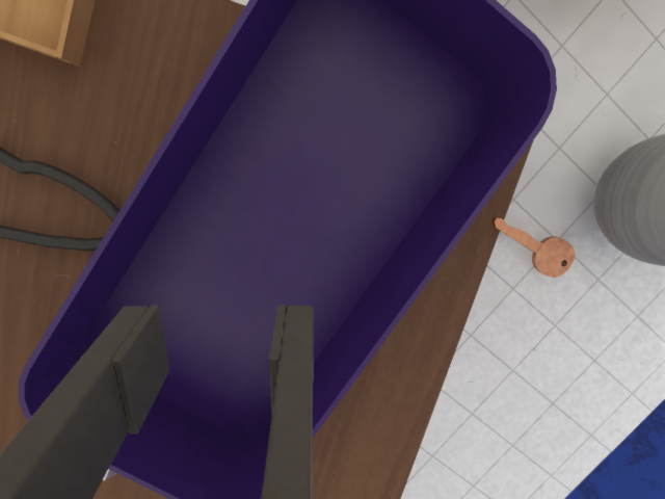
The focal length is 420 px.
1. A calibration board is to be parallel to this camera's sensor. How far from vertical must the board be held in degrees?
78°
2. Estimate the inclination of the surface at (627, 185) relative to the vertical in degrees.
13°
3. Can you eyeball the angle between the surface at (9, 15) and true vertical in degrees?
90°
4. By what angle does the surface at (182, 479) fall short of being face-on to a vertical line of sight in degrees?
90°
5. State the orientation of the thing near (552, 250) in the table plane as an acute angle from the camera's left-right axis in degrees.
31°
